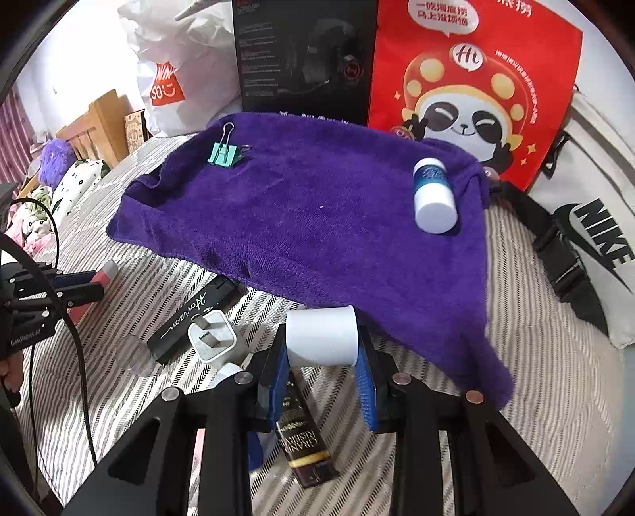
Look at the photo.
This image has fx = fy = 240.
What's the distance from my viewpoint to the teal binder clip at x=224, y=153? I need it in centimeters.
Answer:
about 24.5 cm
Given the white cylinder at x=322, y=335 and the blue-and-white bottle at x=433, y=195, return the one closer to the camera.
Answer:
the white cylinder
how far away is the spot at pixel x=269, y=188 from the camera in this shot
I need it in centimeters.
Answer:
about 22.6 cm
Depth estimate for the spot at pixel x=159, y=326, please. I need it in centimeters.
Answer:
about 15.0 cm
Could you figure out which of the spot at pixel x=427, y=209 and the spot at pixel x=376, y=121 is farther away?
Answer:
the spot at pixel x=376, y=121
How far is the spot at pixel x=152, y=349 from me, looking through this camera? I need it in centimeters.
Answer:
about 12.9 cm
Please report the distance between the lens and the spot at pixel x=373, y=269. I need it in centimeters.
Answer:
about 17.3 cm
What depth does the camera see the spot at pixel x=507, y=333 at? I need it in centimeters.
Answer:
about 14.6 cm
